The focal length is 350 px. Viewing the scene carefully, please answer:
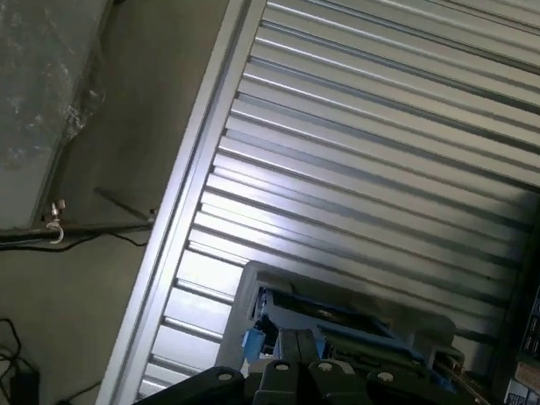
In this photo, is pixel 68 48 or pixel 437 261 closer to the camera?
pixel 437 261

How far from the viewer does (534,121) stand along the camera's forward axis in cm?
34.8

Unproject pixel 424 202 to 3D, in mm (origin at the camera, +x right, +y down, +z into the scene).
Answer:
(155, 0, 346)

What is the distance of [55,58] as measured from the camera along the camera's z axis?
3.434ft

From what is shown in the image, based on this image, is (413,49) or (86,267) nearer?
(413,49)

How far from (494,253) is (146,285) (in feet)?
1.148

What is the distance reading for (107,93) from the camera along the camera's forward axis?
122.6 cm

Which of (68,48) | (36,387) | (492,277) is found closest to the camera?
(492,277)

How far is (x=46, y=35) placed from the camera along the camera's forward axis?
1.040 meters

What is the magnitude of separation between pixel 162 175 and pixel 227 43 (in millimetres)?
903

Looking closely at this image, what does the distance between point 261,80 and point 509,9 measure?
0.266m

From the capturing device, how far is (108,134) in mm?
1212

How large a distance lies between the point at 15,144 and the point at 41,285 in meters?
0.488

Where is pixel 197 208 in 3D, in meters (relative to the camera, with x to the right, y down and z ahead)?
(-0.073, 0.006, 0.351)

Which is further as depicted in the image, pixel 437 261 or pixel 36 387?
pixel 36 387

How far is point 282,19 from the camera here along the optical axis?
0.362 m

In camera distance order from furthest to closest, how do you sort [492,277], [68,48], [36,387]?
[36,387]
[68,48]
[492,277]

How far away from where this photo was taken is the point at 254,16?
0.361 metres

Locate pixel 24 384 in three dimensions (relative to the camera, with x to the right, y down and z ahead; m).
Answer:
(-0.827, 0.612, 1.138)

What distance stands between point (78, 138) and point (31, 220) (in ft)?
1.071

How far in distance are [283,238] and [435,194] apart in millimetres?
159

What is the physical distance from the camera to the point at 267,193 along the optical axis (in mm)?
349

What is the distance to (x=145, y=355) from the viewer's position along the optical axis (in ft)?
1.111
